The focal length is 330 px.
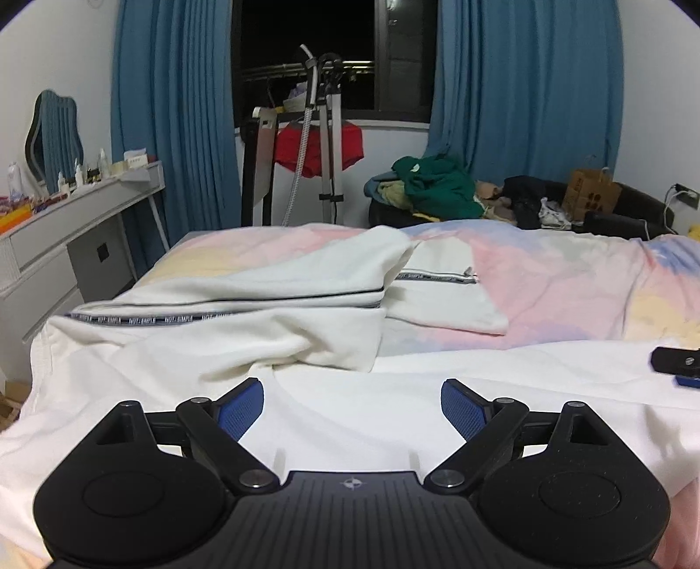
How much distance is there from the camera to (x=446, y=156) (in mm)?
1449

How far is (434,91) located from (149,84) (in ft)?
5.333

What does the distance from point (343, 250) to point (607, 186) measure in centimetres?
180.1

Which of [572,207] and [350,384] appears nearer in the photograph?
[350,384]

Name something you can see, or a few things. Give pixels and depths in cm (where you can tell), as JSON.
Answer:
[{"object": "cream zip jacket", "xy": [245, 306], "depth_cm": 35.5}, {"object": "white garment", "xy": [341, 420]}, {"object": "bed", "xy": [568, 280], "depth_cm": 53.2}, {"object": "brown paper bag", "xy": [588, 192], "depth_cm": 136.9}]

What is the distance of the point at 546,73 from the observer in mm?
1243

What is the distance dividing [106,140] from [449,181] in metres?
1.970

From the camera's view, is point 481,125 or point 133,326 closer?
point 133,326

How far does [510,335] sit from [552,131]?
68.26 inches

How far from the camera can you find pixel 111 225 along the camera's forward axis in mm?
1569

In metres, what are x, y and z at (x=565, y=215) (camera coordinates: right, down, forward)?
(1.177, -0.491, 1.471)

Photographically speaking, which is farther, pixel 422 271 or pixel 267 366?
pixel 422 271

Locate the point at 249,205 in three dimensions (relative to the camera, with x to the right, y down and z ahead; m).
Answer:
(-0.346, -0.338, 1.047)

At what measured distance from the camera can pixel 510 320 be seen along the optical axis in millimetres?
438

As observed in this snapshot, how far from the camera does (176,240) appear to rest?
5.833 feet

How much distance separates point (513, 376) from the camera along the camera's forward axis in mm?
307

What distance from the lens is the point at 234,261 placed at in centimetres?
54.5

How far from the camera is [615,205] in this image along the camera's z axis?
4.445 ft
